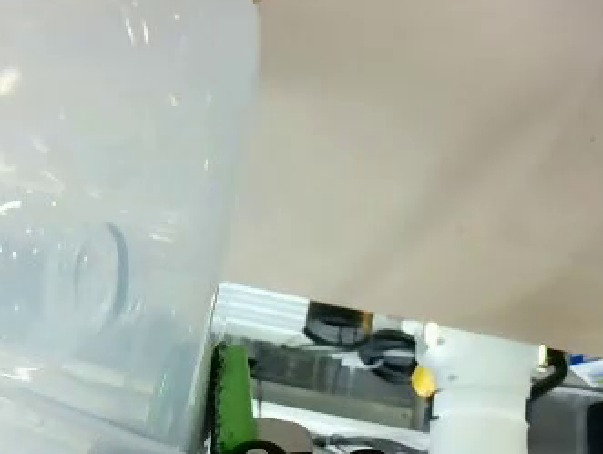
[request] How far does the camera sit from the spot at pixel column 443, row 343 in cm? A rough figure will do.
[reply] Approx. 72 centimetres.
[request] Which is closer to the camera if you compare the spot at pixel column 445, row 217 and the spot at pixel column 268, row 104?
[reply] The spot at pixel column 268, row 104.
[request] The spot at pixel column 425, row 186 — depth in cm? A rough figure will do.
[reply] Approx. 40 centimetres.
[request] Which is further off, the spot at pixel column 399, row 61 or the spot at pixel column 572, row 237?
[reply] The spot at pixel column 572, row 237.
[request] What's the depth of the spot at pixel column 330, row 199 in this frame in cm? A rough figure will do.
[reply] Approx. 43 centimetres.
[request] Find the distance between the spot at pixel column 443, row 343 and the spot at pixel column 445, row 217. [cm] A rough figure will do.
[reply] Approx. 33 centimetres.
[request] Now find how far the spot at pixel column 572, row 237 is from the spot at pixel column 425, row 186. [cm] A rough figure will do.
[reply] Approx. 11 centimetres.
